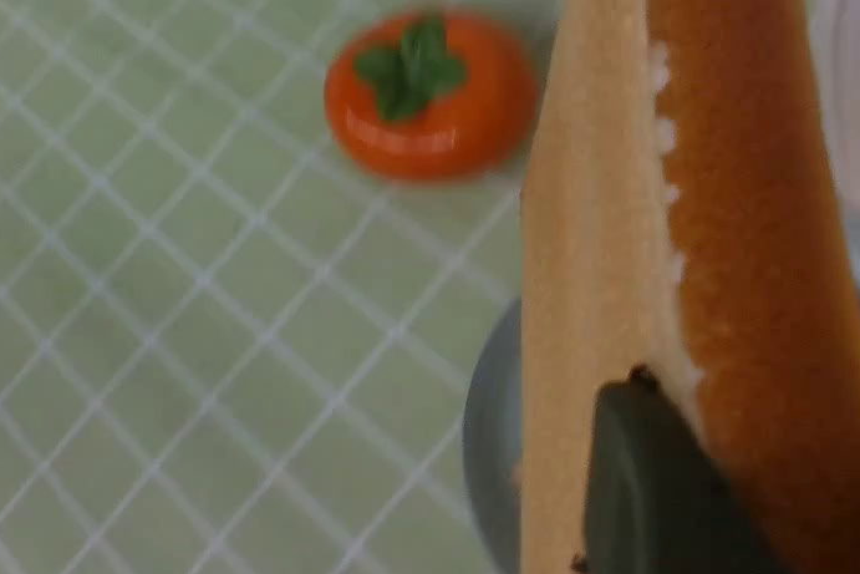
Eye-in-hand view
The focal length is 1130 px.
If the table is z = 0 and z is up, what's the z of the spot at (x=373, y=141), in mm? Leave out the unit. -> 47
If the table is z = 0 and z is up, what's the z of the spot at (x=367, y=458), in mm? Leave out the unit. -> 0
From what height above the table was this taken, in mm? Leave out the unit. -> 427
